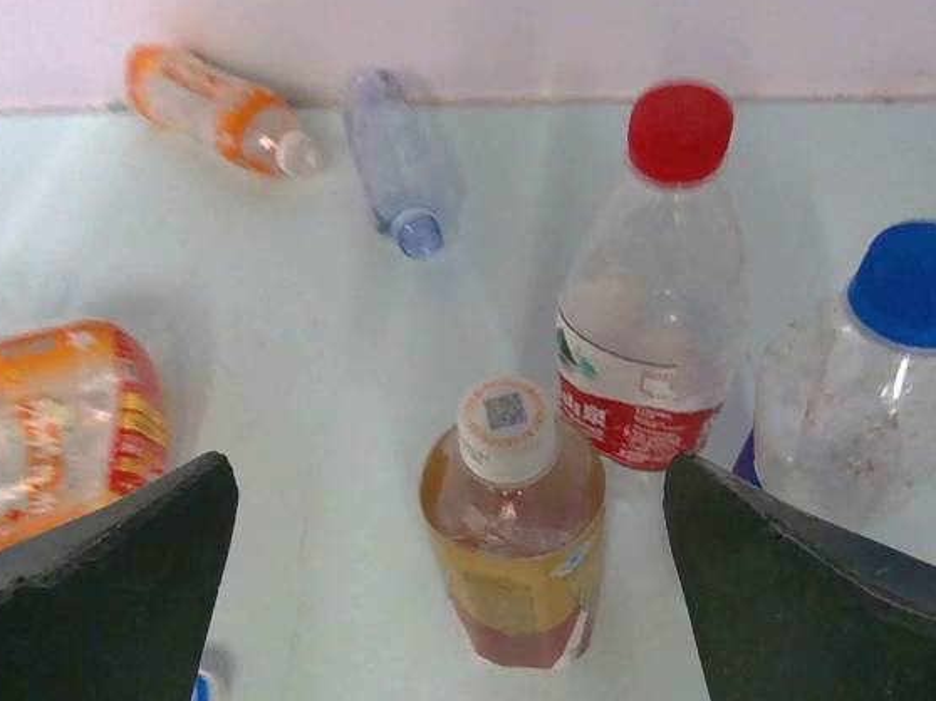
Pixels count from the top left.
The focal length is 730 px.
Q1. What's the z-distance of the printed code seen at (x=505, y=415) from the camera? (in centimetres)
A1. 21.9cm

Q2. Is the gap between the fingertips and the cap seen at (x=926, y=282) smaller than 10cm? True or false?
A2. False

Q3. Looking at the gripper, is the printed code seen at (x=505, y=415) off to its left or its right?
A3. Right

